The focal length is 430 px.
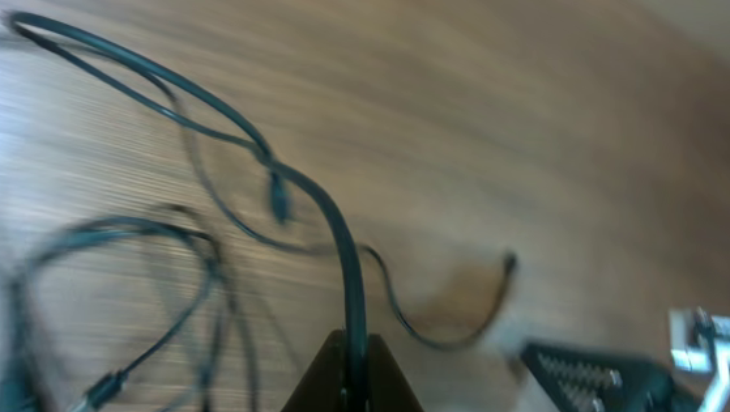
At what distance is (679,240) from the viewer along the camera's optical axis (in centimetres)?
50.1

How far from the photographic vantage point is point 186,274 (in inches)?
10.99

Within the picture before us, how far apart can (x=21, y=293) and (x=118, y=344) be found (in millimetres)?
61

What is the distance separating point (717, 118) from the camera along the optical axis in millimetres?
548

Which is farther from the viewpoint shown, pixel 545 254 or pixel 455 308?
pixel 545 254

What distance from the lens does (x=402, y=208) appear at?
35.0 cm

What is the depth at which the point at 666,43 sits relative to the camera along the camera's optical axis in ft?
1.678

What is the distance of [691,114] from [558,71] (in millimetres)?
229

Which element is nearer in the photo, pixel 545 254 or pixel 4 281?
pixel 4 281

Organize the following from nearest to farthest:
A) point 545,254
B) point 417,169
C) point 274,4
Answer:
1. point 274,4
2. point 417,169
3. point 545,254

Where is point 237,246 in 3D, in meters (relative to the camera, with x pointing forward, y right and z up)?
(0.294, -0.089, -0.028)

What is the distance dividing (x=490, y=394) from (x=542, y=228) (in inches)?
6.36

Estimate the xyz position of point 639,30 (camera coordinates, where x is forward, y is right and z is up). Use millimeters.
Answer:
(492, 320, 204)

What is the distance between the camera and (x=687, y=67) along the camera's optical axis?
1.727 ft

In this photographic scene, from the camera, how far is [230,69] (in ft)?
0.978

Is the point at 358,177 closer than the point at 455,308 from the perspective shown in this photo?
Yes

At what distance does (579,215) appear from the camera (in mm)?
434

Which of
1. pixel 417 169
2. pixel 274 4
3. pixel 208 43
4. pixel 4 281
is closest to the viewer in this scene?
pixel 4 281

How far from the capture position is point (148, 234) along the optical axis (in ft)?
0.889

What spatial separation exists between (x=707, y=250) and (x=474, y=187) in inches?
14.19

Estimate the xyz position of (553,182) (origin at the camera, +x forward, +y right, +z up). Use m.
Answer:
(0.421, 0.187, 0.023)

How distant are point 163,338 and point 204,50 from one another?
195 millimetres

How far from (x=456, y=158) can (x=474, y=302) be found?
0.127 metres
